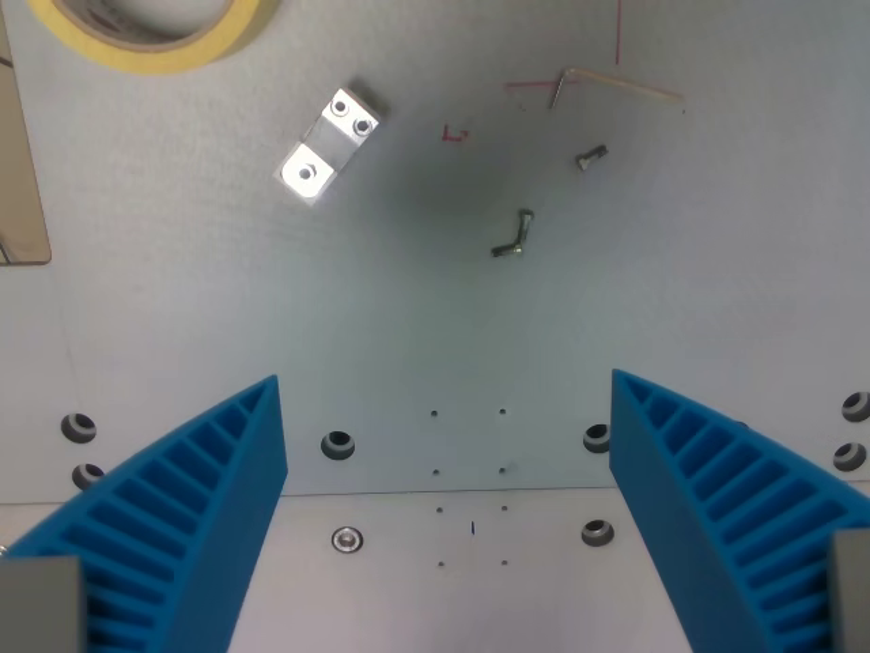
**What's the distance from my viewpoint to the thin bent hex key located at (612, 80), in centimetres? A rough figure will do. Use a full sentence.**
In camera coordinates, the thin bent hex key located at (612, 80) has a depth of 28cm.

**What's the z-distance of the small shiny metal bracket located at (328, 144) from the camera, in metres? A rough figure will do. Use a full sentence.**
The small shiny metal bracket located at (328, 144) has a depth from the camera of 0.28m.

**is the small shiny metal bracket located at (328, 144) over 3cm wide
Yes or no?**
No.

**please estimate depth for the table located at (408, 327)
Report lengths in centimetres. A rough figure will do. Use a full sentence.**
The table located at (408, 327) lies at roughly 32cm from the camera.

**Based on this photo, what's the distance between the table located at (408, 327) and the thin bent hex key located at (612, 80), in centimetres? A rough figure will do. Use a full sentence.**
Measured point to point, the table located at (408, 327) and the thin bent hex key located at (612, 80) are 12cm apart.

